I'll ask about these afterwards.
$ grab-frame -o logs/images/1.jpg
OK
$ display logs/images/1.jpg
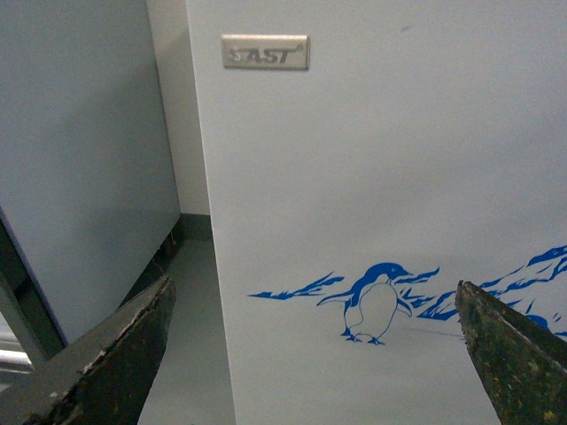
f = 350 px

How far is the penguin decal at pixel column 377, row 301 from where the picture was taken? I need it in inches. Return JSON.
{"result_in": 15.1}

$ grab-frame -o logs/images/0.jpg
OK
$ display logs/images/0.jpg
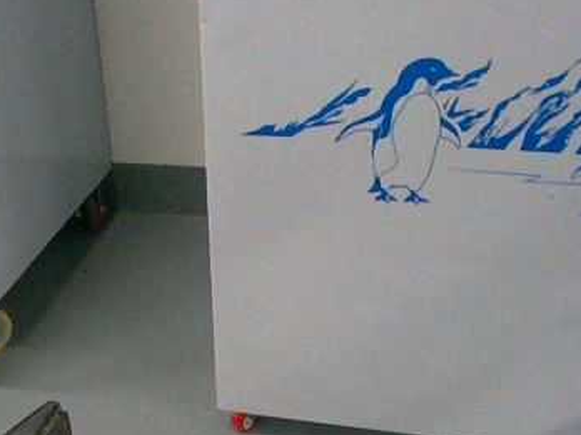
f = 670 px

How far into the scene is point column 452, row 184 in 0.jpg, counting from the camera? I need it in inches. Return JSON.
{"result_in": 21.8}

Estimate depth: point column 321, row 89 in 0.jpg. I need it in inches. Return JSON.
{"result_in": 21.4}

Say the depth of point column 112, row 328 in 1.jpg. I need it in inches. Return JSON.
{"result_in": 2.9}

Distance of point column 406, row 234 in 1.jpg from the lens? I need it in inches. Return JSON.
{"result_in": 13.2}

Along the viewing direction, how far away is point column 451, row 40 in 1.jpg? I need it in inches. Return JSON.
{"result_in": 9.9}

